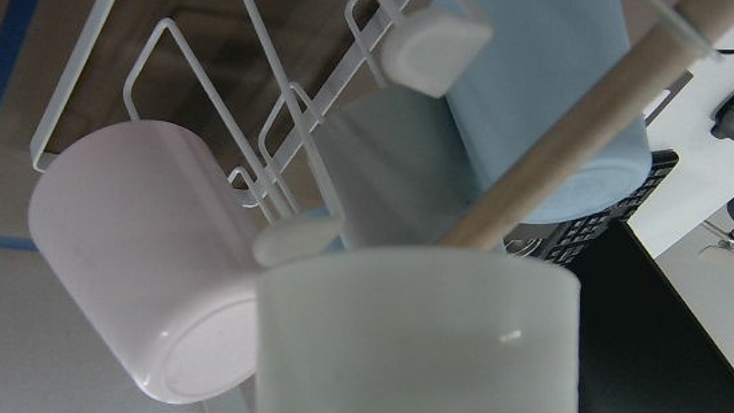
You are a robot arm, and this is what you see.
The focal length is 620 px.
How wide do my fingers need to spread to hold the pink cup @ x=143, y=263, in meters?
0.063 meters.
Which is nearer to the camera, would you say: the grey cup @ x=385, y=169 or the blue cup @ x=552, y=82?
The blue cup.
The pink cup @ x=143, y=263: how long, in meters?
0.101 meters.
Who is nearer to the camera, the wooden rod or the pink cup @ x=143, y=263?
The wooden rod.
